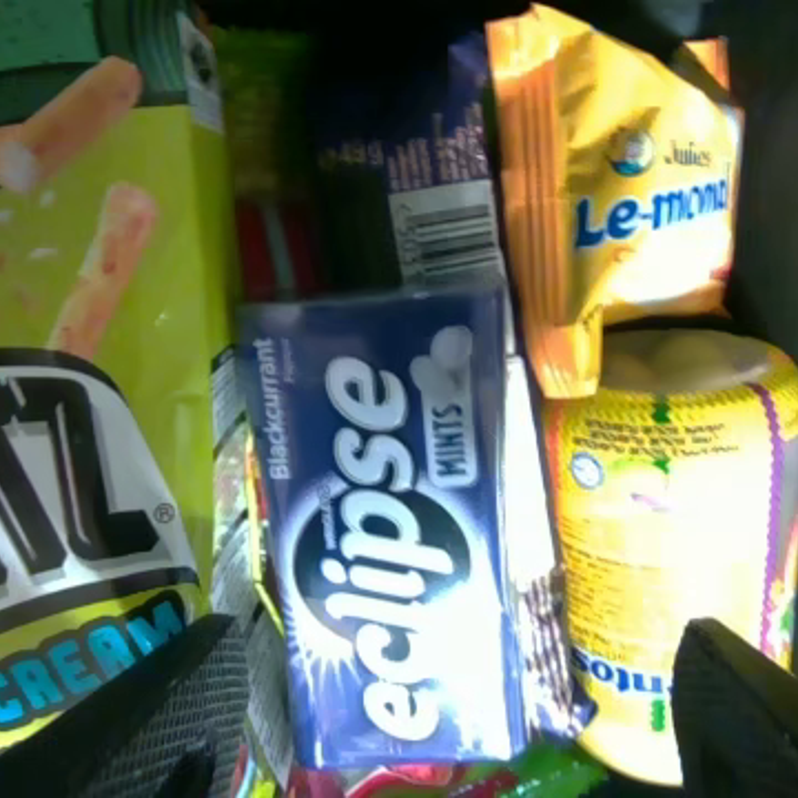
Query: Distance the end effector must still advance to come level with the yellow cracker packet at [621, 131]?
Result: 5.4 cm.
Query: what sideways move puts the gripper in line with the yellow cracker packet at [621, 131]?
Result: 2.8 cm right.
